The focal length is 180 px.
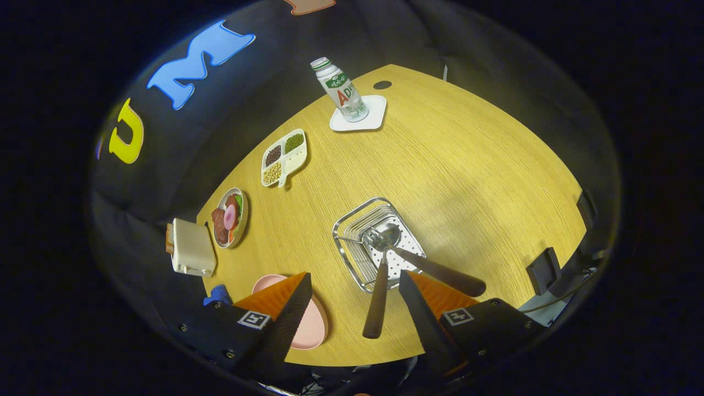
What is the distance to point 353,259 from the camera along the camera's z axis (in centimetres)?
27.1

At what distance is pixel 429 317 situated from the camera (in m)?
0.075

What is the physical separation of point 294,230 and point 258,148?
401 mm

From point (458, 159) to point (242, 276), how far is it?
0.556 metres

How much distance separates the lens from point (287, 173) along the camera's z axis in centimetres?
38.2

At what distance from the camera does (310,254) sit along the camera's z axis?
0.996ft

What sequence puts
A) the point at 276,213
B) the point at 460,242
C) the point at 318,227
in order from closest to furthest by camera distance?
the point at 460,242 → the point at 318,227 → the point at 276,213

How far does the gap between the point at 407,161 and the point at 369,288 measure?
0.240m

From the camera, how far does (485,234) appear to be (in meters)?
0.205

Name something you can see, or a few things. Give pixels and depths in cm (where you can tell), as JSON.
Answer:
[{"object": "white coaster", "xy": [367, 118], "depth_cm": 34.9}, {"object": "drink bottle", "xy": [341, 90], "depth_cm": 27.5}, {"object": "fork", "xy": [377, 291]}, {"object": "cream toaster", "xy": [192, 247]}, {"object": "pink plate", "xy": [315, 324], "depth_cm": 24.4}, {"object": "spoon", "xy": [434, 269]}]

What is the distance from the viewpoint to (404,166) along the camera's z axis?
28.8 cm

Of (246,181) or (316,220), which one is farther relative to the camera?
(246,181)

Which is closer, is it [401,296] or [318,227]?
[401,296]

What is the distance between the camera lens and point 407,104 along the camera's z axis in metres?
0.331

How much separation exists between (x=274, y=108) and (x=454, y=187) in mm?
565

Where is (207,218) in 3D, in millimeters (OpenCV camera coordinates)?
(-609, 62, 552)

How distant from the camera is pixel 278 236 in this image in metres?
0.349

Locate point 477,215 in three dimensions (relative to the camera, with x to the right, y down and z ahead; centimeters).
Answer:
(17.4, 1.7, 21.8)
